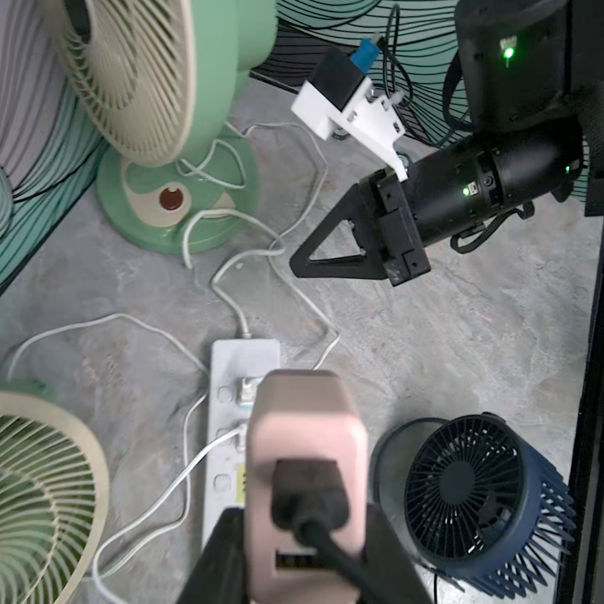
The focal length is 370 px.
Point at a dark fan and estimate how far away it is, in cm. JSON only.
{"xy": [488, 499], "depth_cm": 29.4}
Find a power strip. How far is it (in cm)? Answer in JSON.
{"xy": [240, 358], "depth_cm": 40.3}
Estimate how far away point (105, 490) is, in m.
0.34
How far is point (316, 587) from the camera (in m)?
0.07
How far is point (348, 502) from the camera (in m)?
0.06
